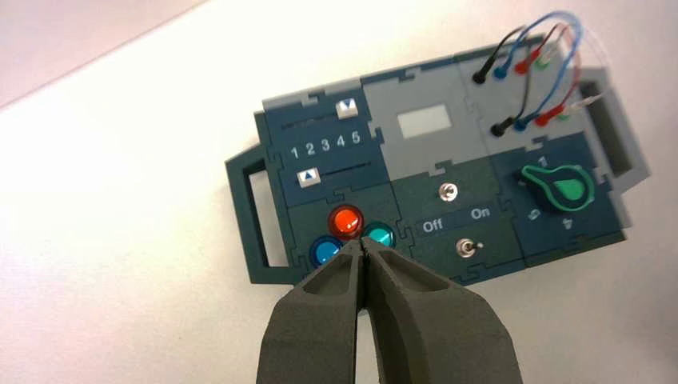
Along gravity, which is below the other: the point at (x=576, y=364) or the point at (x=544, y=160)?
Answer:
The point at (x=576, y=364) is lower.
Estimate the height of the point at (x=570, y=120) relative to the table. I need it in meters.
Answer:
It's 0.084 metres up.
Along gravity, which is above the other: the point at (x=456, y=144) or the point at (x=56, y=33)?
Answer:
It's the point at (x=456, y=144).
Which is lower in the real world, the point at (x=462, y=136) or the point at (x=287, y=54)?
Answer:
The point at (x=287, y=54) is lower.
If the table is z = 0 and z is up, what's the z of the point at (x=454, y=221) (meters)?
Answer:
Its height is 0.083 metres.
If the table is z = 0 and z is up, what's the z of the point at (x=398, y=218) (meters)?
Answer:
Its height is 0.083 metres.
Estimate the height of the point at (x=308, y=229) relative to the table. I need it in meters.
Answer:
Its height is 0.084 metres.
